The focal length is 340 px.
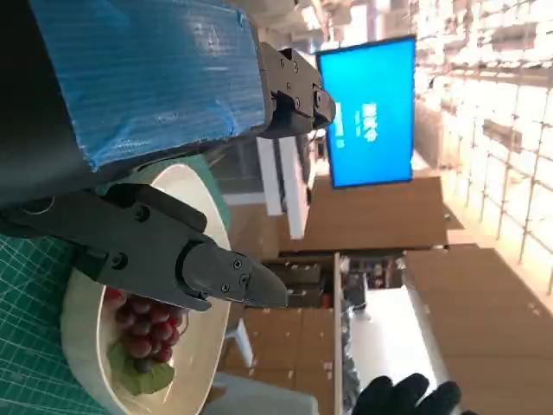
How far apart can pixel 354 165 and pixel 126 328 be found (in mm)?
1220

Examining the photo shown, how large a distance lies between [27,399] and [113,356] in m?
0.075

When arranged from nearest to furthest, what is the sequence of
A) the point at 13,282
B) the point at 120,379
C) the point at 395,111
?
1. the point at 13,282
2. the point at 120,379
3. the point at 395,111

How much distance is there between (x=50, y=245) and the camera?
242mm

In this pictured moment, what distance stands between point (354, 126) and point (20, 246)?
1.250 meters

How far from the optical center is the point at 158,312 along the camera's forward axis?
1.002ft

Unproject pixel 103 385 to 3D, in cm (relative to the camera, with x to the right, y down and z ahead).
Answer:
(-11.1, 11.3, 21.7)

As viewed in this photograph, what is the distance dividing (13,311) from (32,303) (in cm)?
1.4

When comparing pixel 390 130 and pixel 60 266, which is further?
pixel 390 130

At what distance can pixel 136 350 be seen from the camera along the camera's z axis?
0.983 feet

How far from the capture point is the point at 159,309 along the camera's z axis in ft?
1.007

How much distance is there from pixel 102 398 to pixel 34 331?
0.209 feet

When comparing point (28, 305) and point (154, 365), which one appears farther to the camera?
point (154, 365)

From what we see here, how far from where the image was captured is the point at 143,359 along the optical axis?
311 millimetres

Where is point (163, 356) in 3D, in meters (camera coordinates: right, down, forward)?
(-0.106, 0.140, 0.321)

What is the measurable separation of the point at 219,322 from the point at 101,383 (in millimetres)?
190

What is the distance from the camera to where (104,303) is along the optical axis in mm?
280

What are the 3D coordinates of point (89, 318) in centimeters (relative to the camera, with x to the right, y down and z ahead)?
(-11.9, 7.0, 21.5)

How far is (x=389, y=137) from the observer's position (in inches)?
51.99

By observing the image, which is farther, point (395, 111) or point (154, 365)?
point (395, 111)

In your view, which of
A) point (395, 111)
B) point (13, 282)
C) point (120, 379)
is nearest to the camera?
point (13, 282)

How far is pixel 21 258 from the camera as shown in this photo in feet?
0.714

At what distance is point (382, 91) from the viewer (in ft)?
4.082
